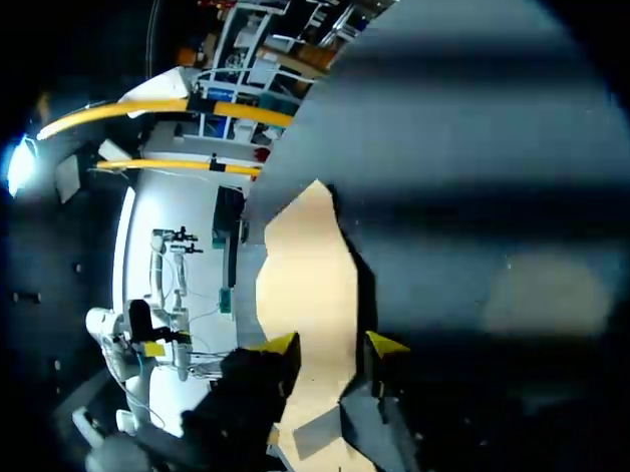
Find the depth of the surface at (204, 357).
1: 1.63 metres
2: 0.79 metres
1
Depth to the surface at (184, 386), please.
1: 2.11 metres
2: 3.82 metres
1
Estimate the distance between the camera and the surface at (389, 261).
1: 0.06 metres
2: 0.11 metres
2
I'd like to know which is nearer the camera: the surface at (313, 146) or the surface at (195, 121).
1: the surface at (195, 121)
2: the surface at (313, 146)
2
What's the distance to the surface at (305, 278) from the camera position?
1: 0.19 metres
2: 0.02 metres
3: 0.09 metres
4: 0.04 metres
1
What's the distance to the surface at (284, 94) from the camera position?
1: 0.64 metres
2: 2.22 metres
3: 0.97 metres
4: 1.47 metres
2
